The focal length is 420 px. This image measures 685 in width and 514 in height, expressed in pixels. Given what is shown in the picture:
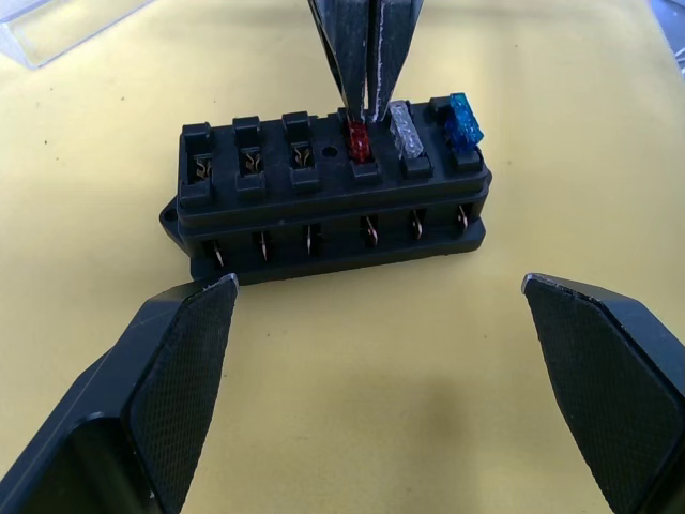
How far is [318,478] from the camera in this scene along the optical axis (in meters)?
0.107

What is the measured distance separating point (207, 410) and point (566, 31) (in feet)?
0.764

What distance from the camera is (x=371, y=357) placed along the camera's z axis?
0.125 metres

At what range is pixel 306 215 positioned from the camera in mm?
124

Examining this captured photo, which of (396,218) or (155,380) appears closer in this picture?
(155,380)

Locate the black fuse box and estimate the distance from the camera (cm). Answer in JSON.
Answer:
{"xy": [326, 214], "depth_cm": 12.4}

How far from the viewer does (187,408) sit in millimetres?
72

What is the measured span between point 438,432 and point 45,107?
0.207 m

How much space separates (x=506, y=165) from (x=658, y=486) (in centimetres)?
12.4

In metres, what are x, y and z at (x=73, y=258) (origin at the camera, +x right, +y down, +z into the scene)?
(-0.094, 0.001, 0.147)

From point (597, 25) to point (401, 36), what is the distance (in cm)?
15.9

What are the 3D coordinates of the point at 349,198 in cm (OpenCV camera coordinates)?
(0.3, -1.6, 12.1)

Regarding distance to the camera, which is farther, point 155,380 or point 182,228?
point 182,228

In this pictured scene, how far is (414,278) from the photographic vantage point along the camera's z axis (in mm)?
140

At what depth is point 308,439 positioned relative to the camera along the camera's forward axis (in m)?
0.112

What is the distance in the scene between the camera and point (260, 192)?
0.118 m

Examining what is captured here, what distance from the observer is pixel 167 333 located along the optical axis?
0.066 metres

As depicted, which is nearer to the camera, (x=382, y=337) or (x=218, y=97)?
(x=382, y=337)
